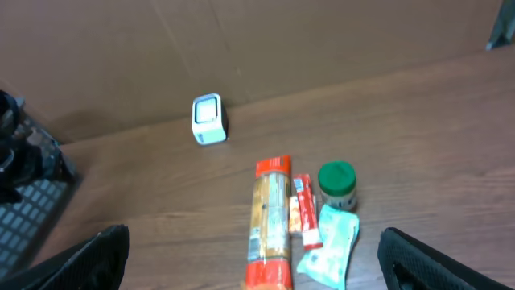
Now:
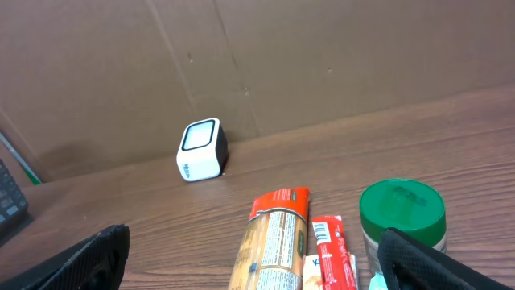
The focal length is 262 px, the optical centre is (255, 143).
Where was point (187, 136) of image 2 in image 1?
[197, 111]
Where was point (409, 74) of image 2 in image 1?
[362, 57]
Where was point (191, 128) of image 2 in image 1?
[198, 104]
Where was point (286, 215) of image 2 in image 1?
[279, 175]
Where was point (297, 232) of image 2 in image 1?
[285, 184]
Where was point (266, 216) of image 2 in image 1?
[267, 176]
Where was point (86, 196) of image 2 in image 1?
[118, 157]
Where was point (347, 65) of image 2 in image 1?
[316, 51]
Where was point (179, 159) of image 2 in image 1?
[193, 130]
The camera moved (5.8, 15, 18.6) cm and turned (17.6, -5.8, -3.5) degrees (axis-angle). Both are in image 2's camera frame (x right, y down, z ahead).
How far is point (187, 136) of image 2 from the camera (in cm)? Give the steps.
In image 1: (197, 111)
Lens distortion: small
Without the rotation = (197, 111) rotated by (-17.6, 5.8, 3.5) degrees = (224, 189)
Parallax in y = 189 - 136 = 53 px
Pixels from centre = 189 - 143 = 46 px
Depth = (focal length · move down - pixels from centre · move ahead) / parallax = (262 · 15 - 46 · 18.6) / 53 = (3930 - 855.6) / 53 = 3074.4 / 53 = 58.0 cm
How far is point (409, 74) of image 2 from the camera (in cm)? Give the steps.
In image 1: (362, 57)
Lens distortion: small
Without the rotation = (362, 57) rotated by (-17.6, 5.8, 3.5) degrees = (391, 146)
Parallax in y = 146 - 74 = 72 px
Pixels from centre = 146 - 143 = 3 px
Depth = (focal length · move down - pixels from centre · move ahead) / parallax = (262 · 15 - 3 · 18.6) / 72 = (3930 - 55.8) / 72 = 3874.2 / 72 = 53.8 cm
